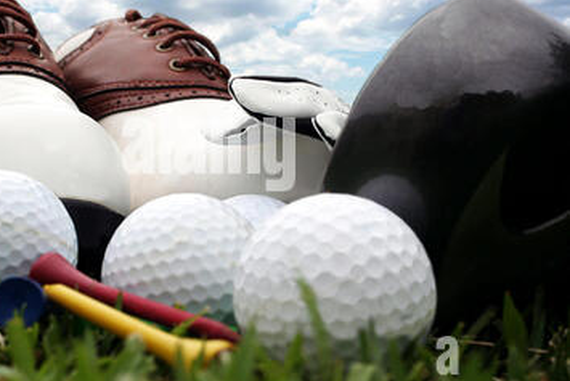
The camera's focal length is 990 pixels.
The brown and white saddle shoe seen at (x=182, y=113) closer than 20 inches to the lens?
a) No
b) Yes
b
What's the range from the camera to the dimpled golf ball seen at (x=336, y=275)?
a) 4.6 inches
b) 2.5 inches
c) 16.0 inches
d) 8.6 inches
d
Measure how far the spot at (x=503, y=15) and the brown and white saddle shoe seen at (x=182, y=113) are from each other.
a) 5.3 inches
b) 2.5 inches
a
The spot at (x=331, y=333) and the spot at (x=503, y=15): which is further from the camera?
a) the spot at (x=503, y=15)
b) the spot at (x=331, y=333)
a
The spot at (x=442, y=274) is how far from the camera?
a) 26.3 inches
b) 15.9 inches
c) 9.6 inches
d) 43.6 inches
c
